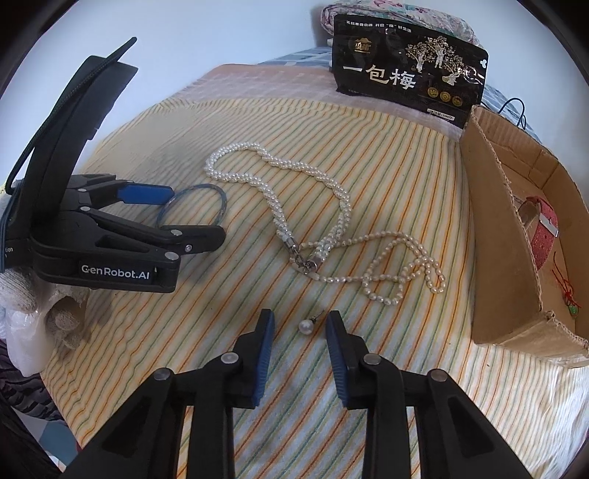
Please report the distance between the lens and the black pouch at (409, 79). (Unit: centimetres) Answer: 22.5 cm
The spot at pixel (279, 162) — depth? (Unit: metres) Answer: 0.190 m
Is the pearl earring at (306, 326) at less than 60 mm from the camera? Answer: No
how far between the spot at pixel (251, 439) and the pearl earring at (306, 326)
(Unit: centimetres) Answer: 7.3 cm
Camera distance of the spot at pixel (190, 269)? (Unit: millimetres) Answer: 147 mm
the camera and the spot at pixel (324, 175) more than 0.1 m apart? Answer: Yes
